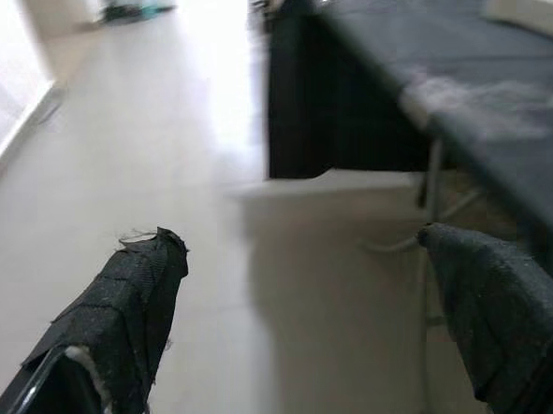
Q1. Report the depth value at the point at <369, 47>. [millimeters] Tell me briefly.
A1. In camera coordinates, the point at <369, 47> has a depth of 493 mm.

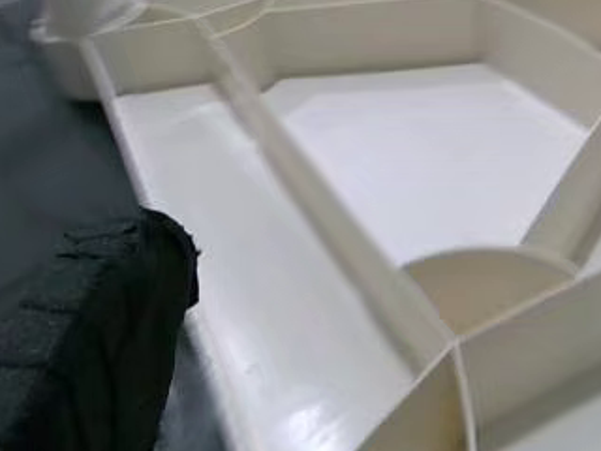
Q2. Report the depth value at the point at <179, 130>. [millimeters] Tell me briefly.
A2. In camera coordinates, the point at <179, 130> has a depth of 328 mm.

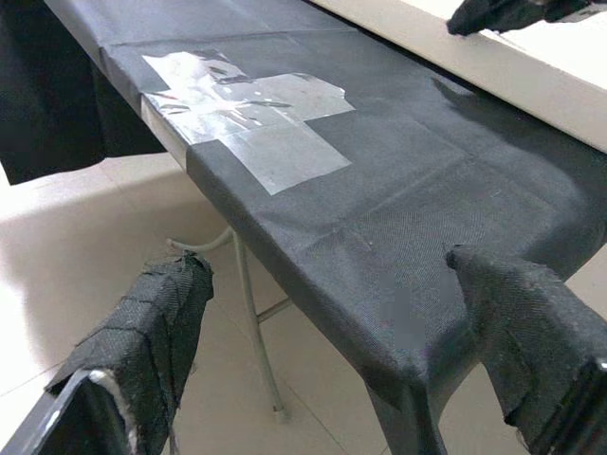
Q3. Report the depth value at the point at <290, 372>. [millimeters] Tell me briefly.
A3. In camera coordinates, the point at <290, 372> has a depth of 834 mm.

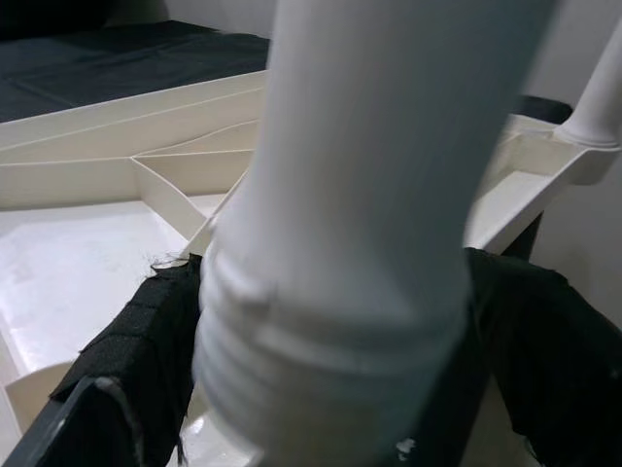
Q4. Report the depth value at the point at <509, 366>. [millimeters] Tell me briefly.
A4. In camera coordinates, the point at <509, 366> has a depth of 78 mm.

